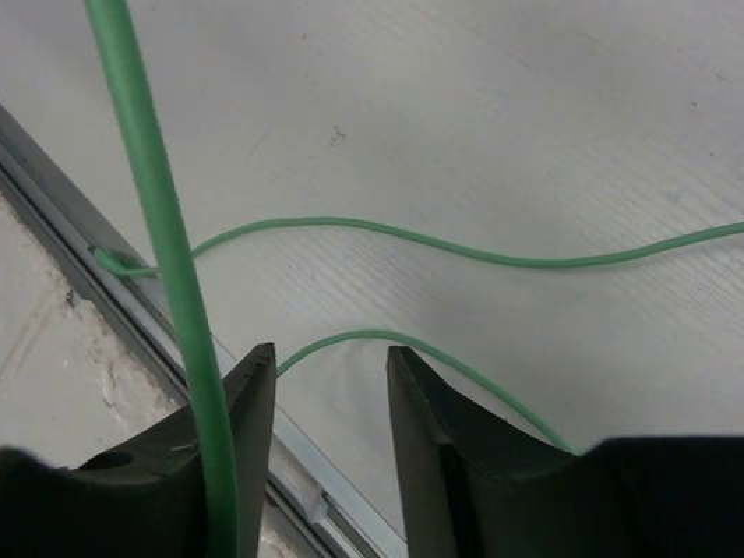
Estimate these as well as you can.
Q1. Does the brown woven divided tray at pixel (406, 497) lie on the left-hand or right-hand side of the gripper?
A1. I can't find the brown woven divided tray in this picture.

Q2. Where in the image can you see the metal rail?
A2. (53, 232)

